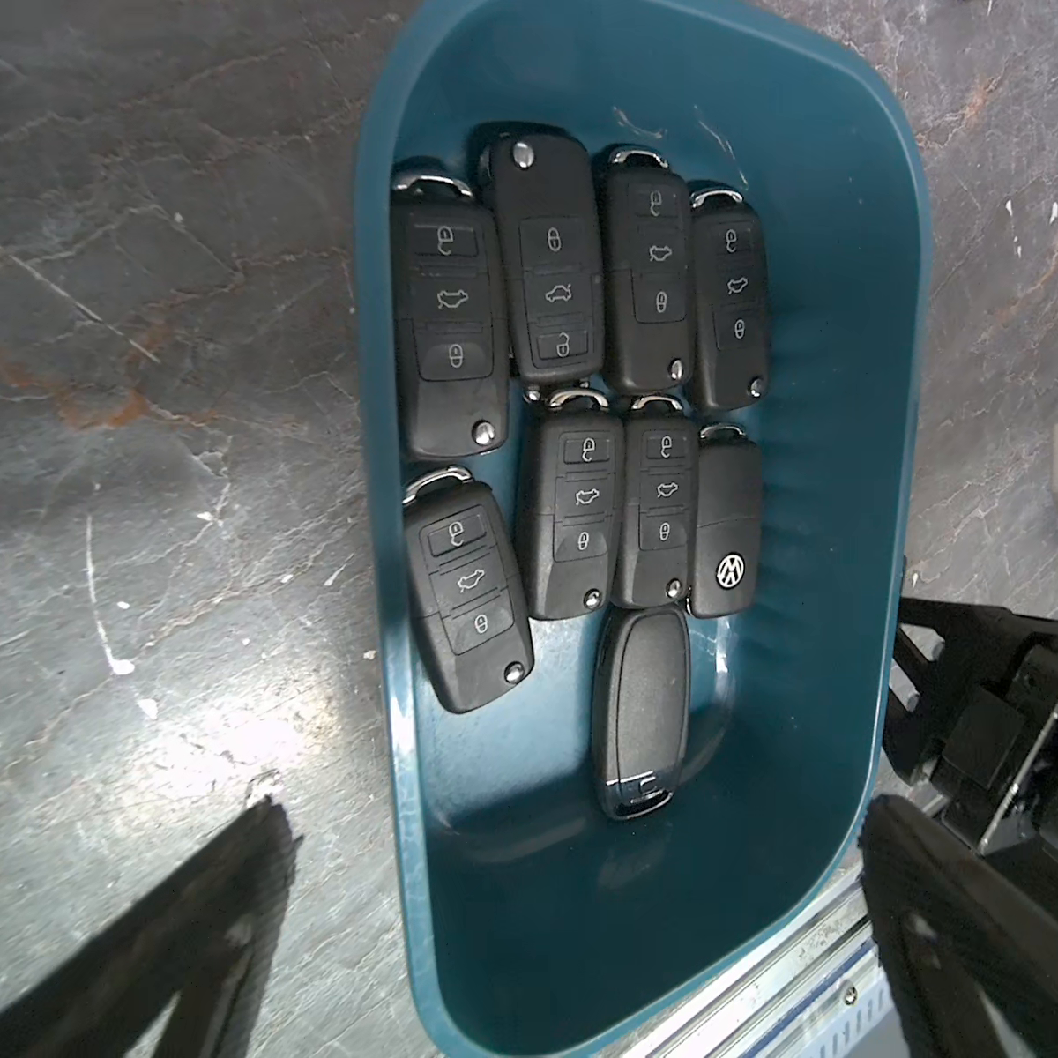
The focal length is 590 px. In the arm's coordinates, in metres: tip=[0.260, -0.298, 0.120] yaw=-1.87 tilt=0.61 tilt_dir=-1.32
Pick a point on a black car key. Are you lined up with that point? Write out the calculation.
Black car key: at (464, 575)
Where the gripper would land if lowered vertically: (422, 651)
Error right in the image ~ 0.013 m
Error up in the image ~ 0.020 m
Image right, in the arm's axes = (cos(yaw), sin(yaw)) = (cos(-1.87), sin(-1.87)) = (-0.295, -0.956)
Image up, in the arm's axes = (-sin(yaw), cos(yaw)) = (0.956, -0.295)
Move = error right * image right + error up * image up = 0.013 * (-0.295, -0.956) + 0.020 * (0.956, -0.295) = (0.015, -0.018) m
Target = tip + move = (0.260, -0.298) + (0.015, -0.018) = (0.275, -0.316) m
Distance to move = sqrt(0.015**2 + (-0.018)**2) = 0.023 m
Lined up (within 0.02 m)? 0.023 >= 0.02, so no
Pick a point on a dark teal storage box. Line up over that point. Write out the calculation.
Dark teal storage box: at (575, 916)
Where the gripper would land if lowered vertically: (422, 651)
Error right in the image ~ 0.043 m
Error up in the image ~ -0.093 m
Image right, in the arm's axes = (cos(yaw), sin(yaw)) = (cos(-1.87), sin(-1.87)) = (-0.295, -0.956)
Image up, in the arm's axes = (-sin(yaw), cos(yaw)) = (0.956, -0.295)
Move = error right * image right + error up * image up = 0.043 * (-0.295, -0.956) + (-0.093) * (0.956, -0.295) = (-0.102, -0.014) m
Target = tip + move = (0.260, -0.298) + (-0.102, -0.014) = (0.158, -0.312) m
Distance to move = sqrt((-0.102)**2 + (-0.014)**2) = 0.103 m
Lined up before the move (within 0.02 m)? 0.103 >= 0.02, so no
